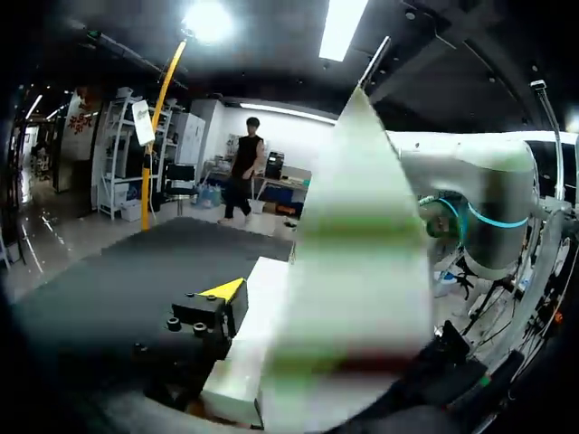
i need the depth for the point at [317, 126]

The point at [317, 126] is at a depth of 4.51 m.

Are the camera and the point at [280, 191] less than 3 m apart? True or false?

False.

Tell me the distance from the camera to the point at [204, 125].

The point at [204, 125] lies at roughly 3.99 m from the camera.

